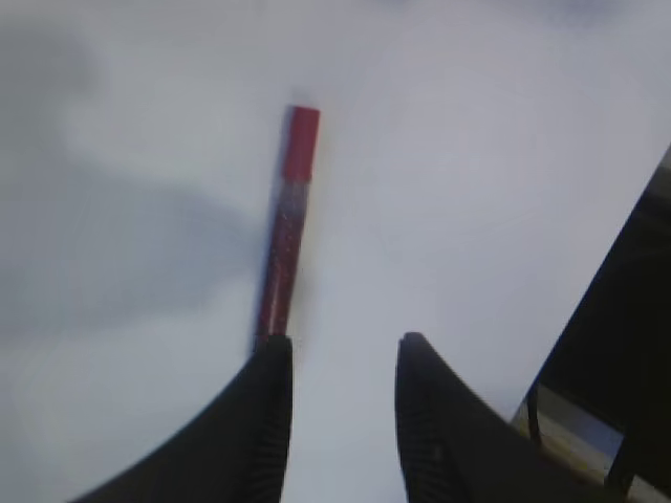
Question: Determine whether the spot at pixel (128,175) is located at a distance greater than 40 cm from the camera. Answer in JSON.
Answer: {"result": false}

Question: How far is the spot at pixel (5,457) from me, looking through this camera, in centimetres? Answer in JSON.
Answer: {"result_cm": 24.5}

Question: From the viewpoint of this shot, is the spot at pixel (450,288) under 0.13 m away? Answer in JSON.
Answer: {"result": false}

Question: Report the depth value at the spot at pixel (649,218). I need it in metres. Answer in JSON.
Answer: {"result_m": 0.255}

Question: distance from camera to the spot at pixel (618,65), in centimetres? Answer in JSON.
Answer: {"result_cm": 23.1}

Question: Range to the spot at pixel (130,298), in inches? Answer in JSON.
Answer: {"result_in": 9.1}

